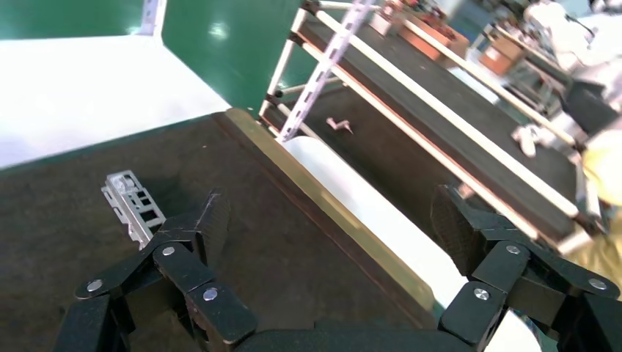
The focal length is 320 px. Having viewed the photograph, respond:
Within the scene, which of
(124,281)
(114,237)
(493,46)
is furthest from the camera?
(493,46)

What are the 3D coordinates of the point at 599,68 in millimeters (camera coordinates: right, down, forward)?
(1337, -518, 1472)

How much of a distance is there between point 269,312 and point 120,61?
2.136 feet

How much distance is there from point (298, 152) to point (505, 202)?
2.144 feet

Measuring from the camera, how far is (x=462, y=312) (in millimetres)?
79

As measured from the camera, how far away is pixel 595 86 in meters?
1.527

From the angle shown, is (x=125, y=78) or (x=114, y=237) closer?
(x=114, y=237)

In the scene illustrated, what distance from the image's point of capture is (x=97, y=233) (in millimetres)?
329

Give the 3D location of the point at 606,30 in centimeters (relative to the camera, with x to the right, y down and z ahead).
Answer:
(108.8, -55.3, 117.4)

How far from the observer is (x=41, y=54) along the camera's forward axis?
595 mm

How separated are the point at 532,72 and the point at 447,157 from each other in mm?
4464

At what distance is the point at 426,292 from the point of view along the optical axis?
0.461m

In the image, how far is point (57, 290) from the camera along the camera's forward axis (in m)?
0.282

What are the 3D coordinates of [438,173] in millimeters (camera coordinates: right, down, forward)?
(625, -32, 1575)

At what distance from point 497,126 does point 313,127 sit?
734 millimetres

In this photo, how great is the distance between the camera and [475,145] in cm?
96.8

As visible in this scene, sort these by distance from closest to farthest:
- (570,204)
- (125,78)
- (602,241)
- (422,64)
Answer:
(125,78), (570,204), (602,241), (422,64)

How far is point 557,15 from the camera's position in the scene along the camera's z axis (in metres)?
1.201

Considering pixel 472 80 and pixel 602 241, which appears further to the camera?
pixel 472 80

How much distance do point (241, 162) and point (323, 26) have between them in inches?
31.50

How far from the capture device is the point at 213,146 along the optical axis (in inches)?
19.00

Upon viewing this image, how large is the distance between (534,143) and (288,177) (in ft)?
4.043
